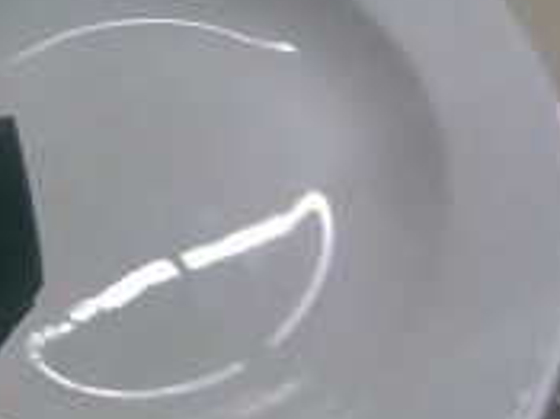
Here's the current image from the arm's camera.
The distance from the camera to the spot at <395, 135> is 18.7 centimeters.
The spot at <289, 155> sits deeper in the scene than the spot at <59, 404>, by 3.1 centimeters.
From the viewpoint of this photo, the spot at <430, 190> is 17.6 centimeters away.
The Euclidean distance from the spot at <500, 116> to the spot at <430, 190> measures 2.6 centimeters.
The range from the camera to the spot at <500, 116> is 17.5 centimeters.
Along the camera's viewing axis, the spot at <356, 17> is 19.3 centimeters out.
